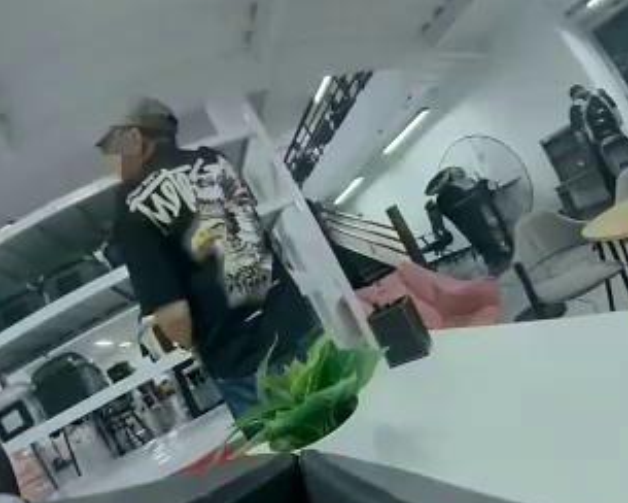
Where in the image do you see the plant, and how far from the camera (in inches)? Answer 'unknown' if you can't see it. Answer: (307, 388), 12 inches
Need depth of pixel (184, 170) from the camera. Use inches. A rough figure will do. Answer: 30 inches
how about pixel (202, 38), is it farther than 40 inches from the camera Answer: yes
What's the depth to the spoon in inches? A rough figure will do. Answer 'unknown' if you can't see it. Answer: unknown
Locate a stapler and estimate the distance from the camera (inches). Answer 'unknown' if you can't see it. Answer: unknown
